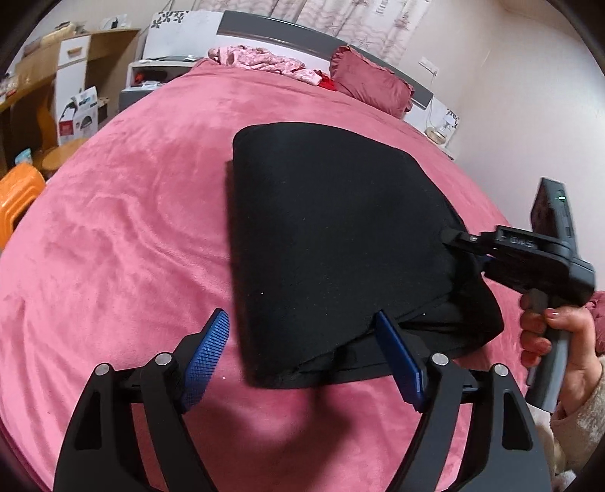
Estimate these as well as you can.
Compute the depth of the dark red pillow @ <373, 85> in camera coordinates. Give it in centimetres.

134.2

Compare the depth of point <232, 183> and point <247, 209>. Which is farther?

point <232, 183>

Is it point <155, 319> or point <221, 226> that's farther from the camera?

point <221, 226>

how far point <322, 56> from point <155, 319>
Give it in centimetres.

185.8

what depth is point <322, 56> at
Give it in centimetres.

124.3

